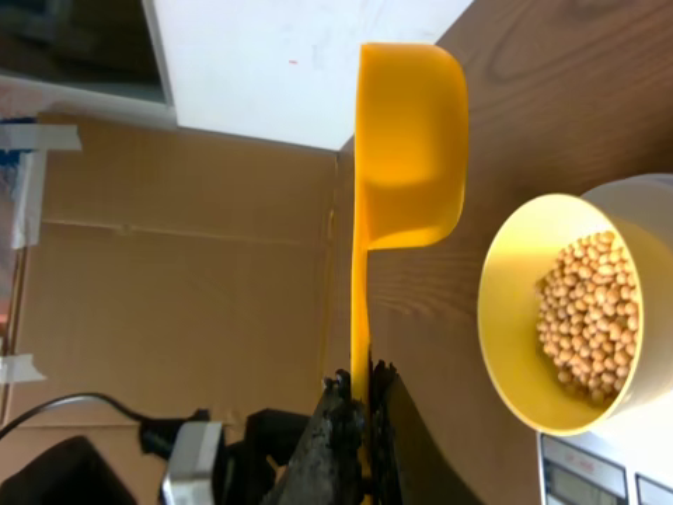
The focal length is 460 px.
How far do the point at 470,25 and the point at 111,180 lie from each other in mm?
744

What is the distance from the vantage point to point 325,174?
41.24 inches

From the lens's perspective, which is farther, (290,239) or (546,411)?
(290,239)

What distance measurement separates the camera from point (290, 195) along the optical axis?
1.019 meters

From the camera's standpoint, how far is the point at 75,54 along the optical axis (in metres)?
0.928

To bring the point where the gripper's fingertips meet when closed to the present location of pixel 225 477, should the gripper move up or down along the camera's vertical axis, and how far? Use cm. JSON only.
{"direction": "down", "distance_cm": 10.5}

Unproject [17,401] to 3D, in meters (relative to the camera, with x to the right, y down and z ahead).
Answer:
(-0.587, 0.275, 0.852)

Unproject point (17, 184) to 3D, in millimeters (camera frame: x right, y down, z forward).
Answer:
(-607, -130, 879)

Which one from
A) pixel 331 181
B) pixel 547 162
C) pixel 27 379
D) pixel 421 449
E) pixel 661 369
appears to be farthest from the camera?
pixel 331 181

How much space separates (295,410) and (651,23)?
2.940 feet

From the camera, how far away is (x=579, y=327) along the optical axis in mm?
243

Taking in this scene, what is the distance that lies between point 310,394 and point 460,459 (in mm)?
581

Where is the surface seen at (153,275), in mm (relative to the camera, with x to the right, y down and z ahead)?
(-367, 46, 928)

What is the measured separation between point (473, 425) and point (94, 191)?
0.831 metres

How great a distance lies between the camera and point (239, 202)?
987mm

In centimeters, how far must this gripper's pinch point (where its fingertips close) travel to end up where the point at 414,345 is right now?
48.6

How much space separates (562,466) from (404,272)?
0.349 meters

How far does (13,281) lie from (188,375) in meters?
0.368

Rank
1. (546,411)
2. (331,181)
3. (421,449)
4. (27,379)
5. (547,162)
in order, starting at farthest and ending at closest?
(331,181) > (27,379) > (547,162) > (546,411) > (421,449)

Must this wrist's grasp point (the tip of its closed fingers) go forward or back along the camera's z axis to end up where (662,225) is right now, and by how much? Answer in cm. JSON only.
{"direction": "forward", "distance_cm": 11.8}

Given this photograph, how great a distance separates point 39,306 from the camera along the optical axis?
0.872 m

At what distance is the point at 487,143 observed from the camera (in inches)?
17.55

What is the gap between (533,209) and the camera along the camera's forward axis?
0.244 meters

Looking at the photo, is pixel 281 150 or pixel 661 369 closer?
pixel 661 369

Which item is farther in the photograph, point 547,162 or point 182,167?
point 182,167

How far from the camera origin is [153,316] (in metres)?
0.921

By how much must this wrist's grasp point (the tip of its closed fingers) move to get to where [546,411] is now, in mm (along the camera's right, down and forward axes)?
(108, 50, 142)
